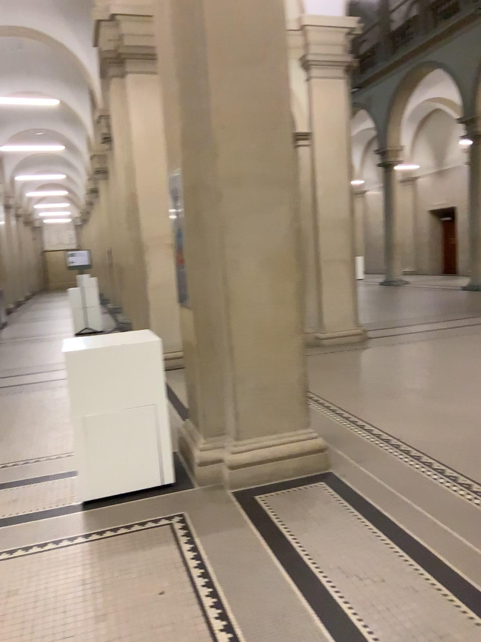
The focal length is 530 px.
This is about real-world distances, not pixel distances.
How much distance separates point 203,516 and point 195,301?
1.37m

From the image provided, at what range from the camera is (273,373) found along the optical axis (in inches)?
140

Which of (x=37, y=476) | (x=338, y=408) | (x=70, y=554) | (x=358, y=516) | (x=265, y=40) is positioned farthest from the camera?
(x=338, y=408)

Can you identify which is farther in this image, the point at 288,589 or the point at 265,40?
the point at 265,40

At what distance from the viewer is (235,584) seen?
2441mm

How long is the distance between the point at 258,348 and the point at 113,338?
96 centimetres

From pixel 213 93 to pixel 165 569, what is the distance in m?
2.70

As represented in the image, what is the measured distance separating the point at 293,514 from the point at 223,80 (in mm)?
2628

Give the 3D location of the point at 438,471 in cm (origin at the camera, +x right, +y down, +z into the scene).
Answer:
(128, 99, 345)

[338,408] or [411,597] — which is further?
[338,408]

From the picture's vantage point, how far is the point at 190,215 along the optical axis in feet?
11.3

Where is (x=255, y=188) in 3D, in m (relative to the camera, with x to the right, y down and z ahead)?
(0.09, -0.83, 3.39)

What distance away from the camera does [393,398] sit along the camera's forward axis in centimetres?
495

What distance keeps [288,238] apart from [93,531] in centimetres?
212

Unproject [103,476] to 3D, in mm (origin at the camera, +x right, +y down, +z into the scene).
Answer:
(-886, 1004, 3402)

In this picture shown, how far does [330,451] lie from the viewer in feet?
12.9

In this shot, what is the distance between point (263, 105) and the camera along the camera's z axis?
11.0ft

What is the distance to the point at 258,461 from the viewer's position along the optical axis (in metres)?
3.54

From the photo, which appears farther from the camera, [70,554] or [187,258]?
[187,258]

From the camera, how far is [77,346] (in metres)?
3.34

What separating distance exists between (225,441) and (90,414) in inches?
35.6

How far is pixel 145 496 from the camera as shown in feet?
11.2

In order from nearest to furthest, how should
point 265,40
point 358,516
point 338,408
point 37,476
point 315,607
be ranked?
point 315,607 → point 358,516 → point 265,40 → point 37,476 → point 338,408
